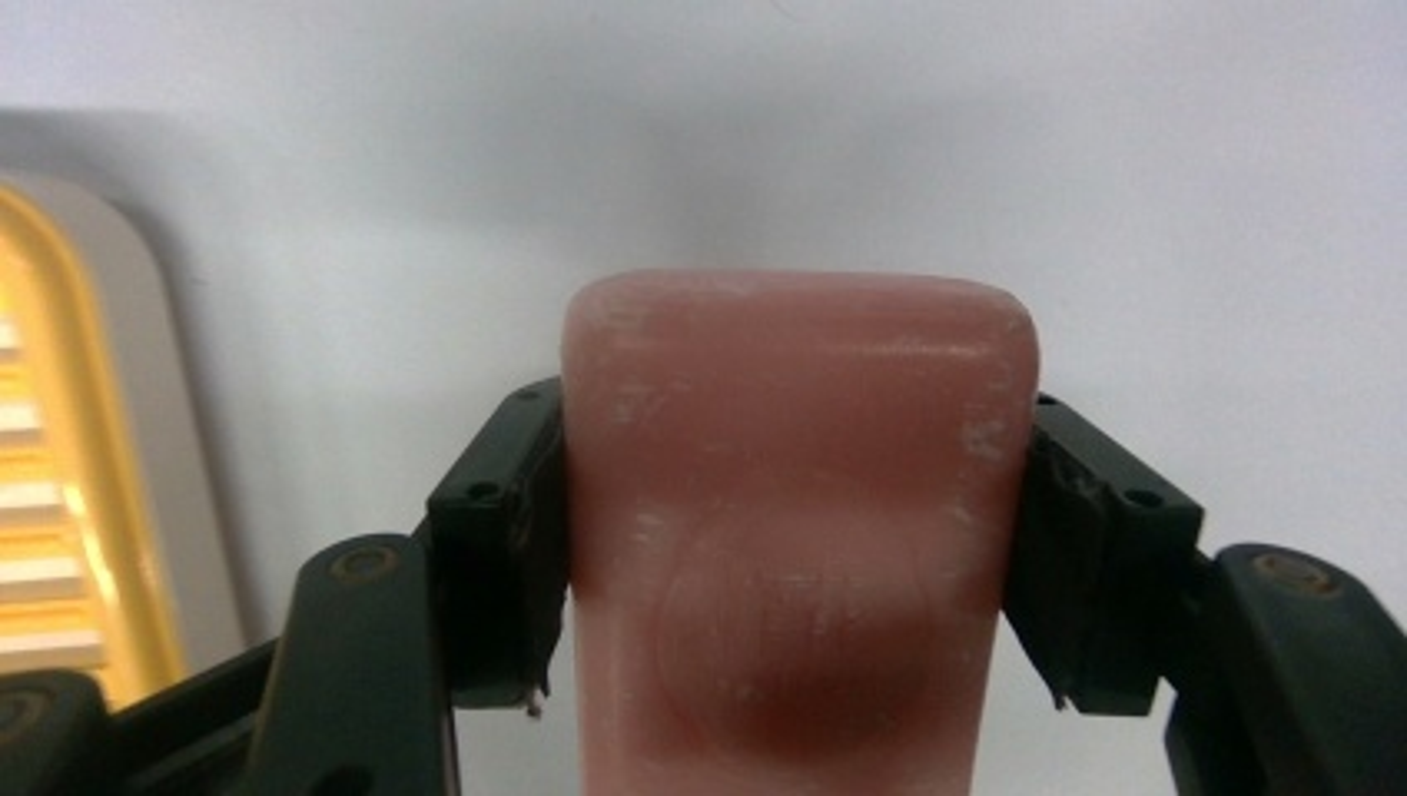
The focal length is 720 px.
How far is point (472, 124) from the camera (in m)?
0.15
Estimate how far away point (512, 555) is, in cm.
6.7
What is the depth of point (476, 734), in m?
0.18
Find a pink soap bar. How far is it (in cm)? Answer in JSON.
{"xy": [798, 406], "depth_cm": 6.5}
